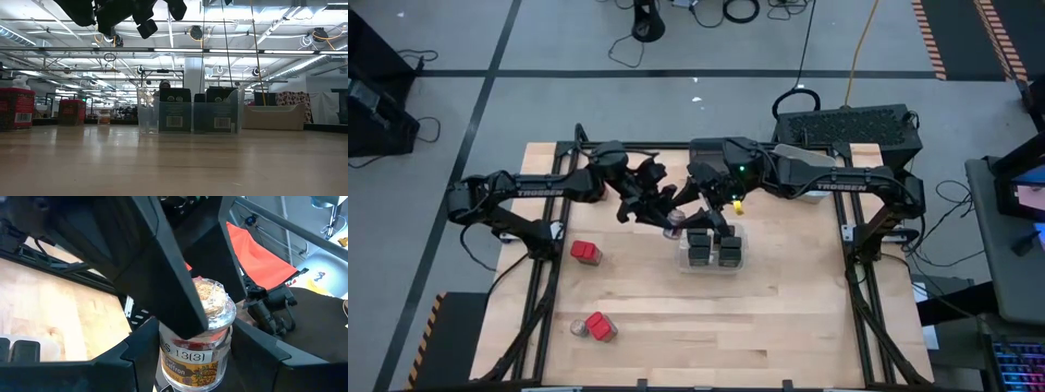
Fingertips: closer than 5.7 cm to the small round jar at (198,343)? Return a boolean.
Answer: true
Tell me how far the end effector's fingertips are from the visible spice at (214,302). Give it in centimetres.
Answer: 3.3 cm
